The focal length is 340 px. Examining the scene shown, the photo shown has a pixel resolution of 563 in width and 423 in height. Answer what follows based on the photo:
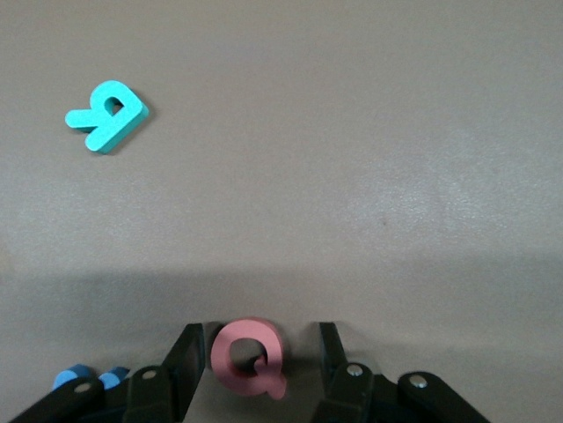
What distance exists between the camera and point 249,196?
16.6cm

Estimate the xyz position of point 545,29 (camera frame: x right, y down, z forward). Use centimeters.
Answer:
(13.1, -9.1, 16.9)

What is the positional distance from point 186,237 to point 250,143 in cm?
5.6

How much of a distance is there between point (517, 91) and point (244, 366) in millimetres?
187

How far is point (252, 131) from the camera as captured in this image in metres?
0.170

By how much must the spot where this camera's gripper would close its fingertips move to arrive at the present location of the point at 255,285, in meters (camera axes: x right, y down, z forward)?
(-0.002, -0.026, -0.003)

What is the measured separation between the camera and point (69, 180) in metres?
0.172

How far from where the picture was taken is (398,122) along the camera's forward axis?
16.7cm

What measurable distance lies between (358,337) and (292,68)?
0.135 meters

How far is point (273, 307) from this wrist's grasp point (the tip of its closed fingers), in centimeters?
1.7

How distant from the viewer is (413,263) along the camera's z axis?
0.520 ft

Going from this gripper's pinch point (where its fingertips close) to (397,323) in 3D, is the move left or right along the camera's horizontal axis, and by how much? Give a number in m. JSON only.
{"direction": "right", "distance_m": 0.063}

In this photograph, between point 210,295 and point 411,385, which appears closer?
point 411,385

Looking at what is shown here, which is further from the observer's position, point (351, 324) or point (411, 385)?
point (351, 324)

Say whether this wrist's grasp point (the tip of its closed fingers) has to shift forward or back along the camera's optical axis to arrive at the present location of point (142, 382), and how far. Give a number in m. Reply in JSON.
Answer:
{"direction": "back", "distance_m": 0.056}

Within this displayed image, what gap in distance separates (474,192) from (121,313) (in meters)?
0.178

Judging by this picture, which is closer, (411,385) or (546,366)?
(411,385)

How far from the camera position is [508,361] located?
15.1cm

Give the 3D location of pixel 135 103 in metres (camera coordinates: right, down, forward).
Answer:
(-0.073, -0.054, 0.166)

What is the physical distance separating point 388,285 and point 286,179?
69 mm

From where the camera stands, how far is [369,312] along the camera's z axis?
0.157 m

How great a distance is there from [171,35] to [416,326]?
0.622ft

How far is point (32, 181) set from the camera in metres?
0.173

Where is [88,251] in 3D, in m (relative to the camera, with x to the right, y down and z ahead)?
(-0.096, 0.019, 0.167)

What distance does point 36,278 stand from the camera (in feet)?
0.547
